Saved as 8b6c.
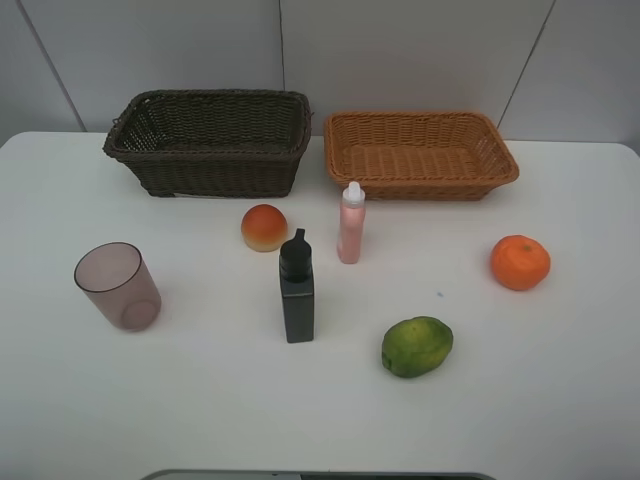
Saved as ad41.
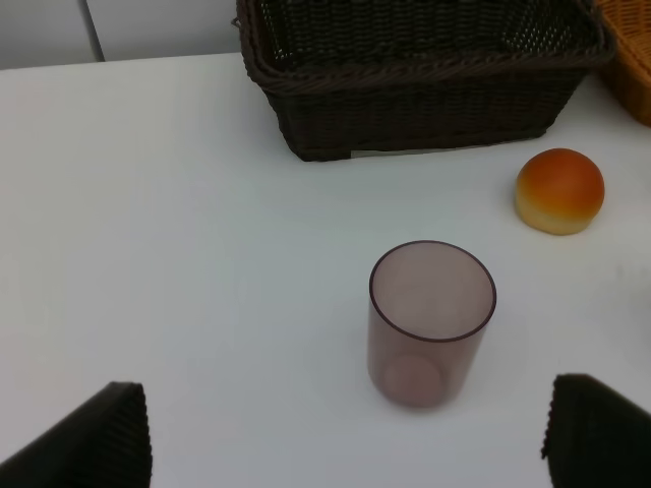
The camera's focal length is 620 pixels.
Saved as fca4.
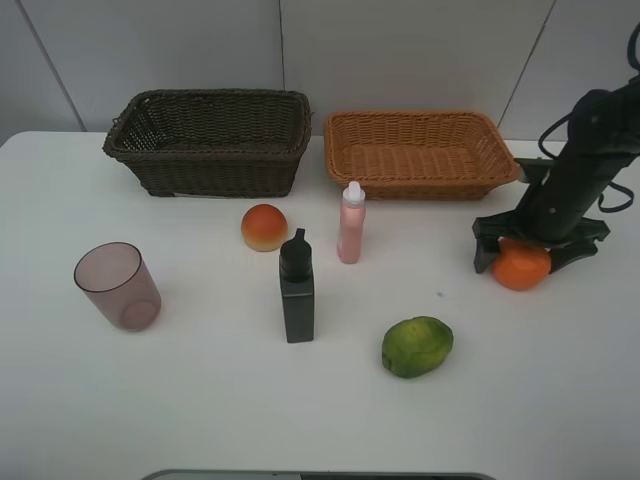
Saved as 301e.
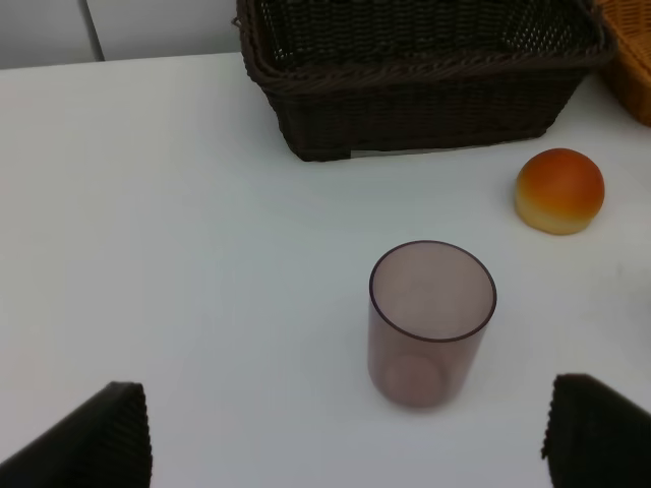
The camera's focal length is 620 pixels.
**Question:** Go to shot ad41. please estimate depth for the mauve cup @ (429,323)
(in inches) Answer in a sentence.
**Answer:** From where the picture was taken, the mauve cup @ (429,323) is about 15.6 inches away.

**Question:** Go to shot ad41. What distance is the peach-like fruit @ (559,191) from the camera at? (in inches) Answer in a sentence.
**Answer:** The estimated depth of the peach-like fruit @ (559,191) from the camera is 18.0 inches.

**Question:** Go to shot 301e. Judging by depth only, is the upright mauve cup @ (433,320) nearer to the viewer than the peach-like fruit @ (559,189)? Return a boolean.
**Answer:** true

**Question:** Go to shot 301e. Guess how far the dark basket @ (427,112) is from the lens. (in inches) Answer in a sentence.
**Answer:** The dark basket @ (427,112) has a depth from the camera of 19.7 inches.

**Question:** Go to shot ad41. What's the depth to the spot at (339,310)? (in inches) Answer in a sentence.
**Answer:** From the lens, the spot at (339,310) is about 17.3 inches away.

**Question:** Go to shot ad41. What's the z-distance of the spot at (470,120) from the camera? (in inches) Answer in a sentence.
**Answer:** The camera is separated from the spot at (470,120) by 20.3 inches.

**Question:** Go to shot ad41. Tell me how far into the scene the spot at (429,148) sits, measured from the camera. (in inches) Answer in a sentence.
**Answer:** Along the camera's viewing axis, the spot at (429,148) is 21.3 inches out.

